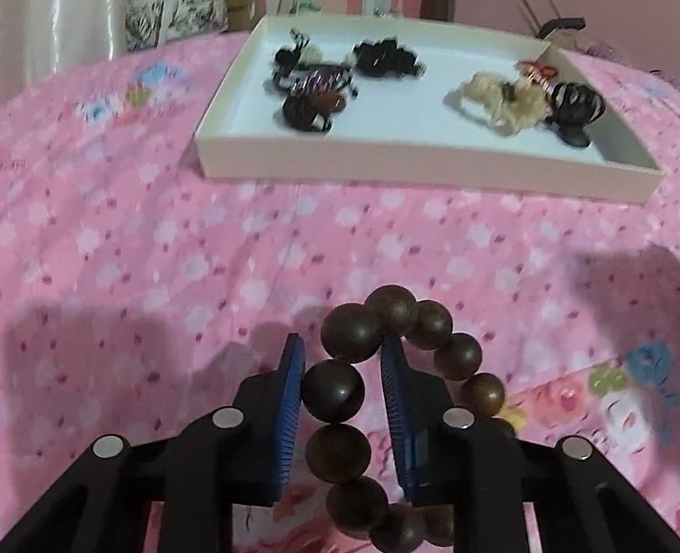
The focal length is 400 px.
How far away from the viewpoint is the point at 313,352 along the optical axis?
0.17m

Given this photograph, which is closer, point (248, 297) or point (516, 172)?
point (248, 297)

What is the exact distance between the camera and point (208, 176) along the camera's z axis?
0.23 meters

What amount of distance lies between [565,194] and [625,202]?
0.196 ft

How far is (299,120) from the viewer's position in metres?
0.26

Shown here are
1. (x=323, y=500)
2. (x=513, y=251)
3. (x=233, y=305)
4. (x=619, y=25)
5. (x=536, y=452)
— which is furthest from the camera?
(x=619, y=25)

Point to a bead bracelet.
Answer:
(342, 396)

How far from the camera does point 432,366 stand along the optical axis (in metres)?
0.16

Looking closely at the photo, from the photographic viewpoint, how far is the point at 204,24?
0.62 meters

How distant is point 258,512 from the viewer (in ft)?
0.41

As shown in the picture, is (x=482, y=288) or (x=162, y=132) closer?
(x=482, y=288)

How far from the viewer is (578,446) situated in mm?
66

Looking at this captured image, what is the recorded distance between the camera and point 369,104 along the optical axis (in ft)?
0.96

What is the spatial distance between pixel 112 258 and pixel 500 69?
0.40 metres

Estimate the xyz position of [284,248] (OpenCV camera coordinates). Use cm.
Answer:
(-2.9, -1.5, 20.4)

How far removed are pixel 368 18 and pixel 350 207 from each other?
0.26m

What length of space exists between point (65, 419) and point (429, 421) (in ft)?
0.52

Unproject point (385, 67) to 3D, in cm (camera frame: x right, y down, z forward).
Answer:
(4.0, -18.2, 31.1)

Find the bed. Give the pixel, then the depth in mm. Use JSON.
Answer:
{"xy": [86, 255], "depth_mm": 194}
